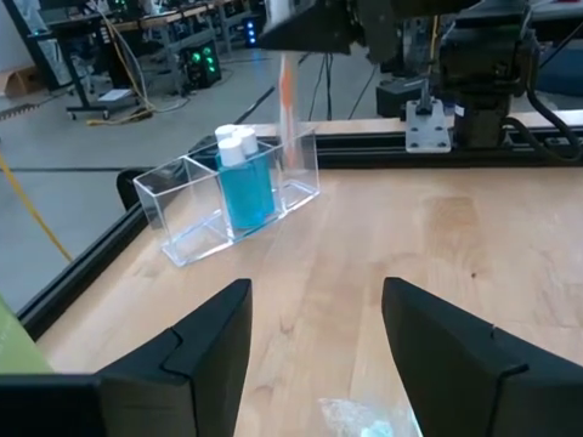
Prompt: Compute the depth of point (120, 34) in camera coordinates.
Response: 152 inches

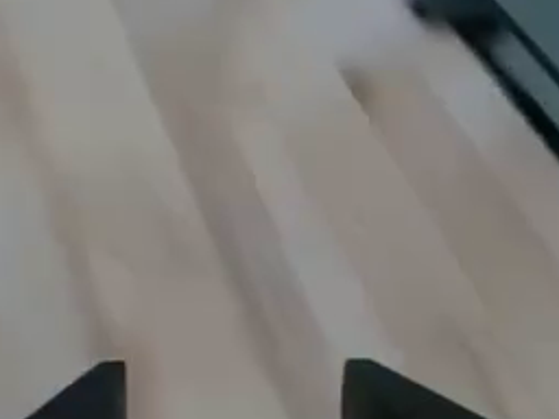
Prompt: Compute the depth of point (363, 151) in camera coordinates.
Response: 11 inches

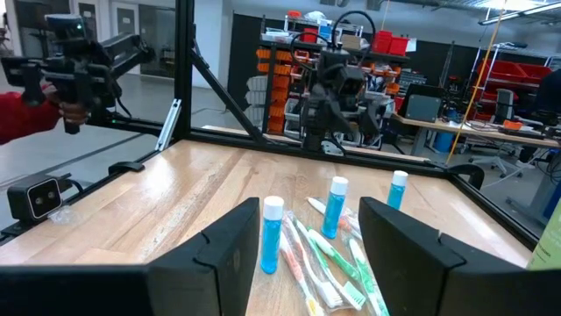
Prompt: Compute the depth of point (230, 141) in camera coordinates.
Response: 30 inches

